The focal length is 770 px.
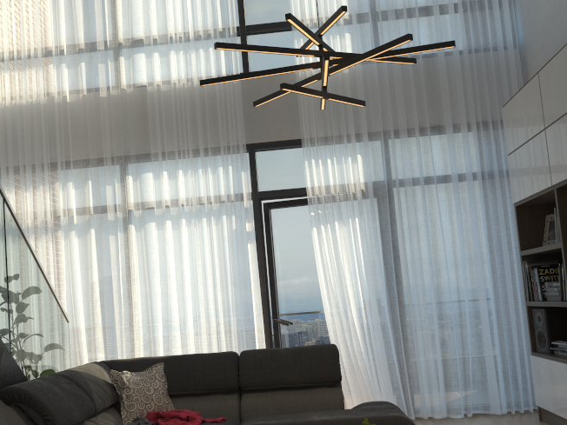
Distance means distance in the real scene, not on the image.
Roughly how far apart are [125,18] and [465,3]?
2994 mm

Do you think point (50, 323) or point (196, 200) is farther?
point (196, 200)

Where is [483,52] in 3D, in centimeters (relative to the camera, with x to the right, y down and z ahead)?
(171, -137, 677)

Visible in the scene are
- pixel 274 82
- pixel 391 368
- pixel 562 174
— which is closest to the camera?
pixel 562 174

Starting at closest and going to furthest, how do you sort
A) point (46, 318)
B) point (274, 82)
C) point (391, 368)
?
point (46, 318) < point (391, 368) < point (274, 82)

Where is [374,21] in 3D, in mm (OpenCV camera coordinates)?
(794, -1681, 6874)

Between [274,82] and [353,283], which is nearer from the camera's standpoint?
[353,283]

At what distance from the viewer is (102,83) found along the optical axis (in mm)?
6796

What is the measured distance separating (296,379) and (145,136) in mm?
3011

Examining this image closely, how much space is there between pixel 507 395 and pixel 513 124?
2241 mm

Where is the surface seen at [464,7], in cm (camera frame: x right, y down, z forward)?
(158, -179, 687)

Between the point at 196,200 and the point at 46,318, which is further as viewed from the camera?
the point at 196,200

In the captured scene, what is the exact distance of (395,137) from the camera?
22.3 feet

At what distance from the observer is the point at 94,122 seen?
679 cm

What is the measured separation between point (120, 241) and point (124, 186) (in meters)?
0.48

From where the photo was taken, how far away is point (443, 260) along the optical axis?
257 inches

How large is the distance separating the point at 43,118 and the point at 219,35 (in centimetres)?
175

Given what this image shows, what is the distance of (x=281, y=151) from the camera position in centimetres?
700

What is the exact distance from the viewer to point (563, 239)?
17.1 feet

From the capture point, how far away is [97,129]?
6.88 metres

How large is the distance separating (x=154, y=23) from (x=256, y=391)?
3706mm

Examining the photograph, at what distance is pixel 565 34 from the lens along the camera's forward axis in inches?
227

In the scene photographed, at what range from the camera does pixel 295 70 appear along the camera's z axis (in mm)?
3650
